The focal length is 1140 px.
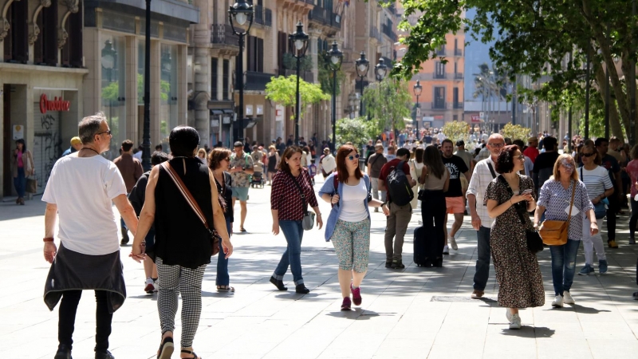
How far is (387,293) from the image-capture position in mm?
12125

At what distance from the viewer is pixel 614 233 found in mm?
17609

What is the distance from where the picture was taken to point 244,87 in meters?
53.6

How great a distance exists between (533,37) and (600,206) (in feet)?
44.5

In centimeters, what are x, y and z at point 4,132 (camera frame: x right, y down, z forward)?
(-803, -119, 2905)

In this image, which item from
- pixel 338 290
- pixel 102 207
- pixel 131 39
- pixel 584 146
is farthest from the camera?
pixel 131 39

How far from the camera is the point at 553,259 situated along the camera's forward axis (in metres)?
11.2

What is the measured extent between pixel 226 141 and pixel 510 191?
139 feet

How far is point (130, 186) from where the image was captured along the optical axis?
16469 mm

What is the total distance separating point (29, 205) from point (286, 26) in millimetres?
38322

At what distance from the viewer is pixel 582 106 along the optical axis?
36.0 m

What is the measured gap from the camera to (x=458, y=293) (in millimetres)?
12227

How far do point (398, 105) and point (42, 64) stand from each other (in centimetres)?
4348

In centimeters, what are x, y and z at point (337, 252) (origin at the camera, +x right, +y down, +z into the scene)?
(18, 70, 1088)

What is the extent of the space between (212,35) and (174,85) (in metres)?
6.03

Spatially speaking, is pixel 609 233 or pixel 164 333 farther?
pixel 609 233

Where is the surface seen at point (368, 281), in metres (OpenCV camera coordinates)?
(0.57, 1.19, 13.30)

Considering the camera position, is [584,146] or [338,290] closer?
[338,290]

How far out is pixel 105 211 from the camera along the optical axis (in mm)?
7625

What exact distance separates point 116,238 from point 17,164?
19802 mm

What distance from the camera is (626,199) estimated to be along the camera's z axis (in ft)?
71.5

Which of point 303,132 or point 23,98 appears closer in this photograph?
point 23,98

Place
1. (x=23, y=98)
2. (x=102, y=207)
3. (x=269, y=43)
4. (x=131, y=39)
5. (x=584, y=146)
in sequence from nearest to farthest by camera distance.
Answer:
(x=102, y=207) < (x=584, y=146) < (x=23, y=98) < (x=131, y=39) < (x=269, y=43)
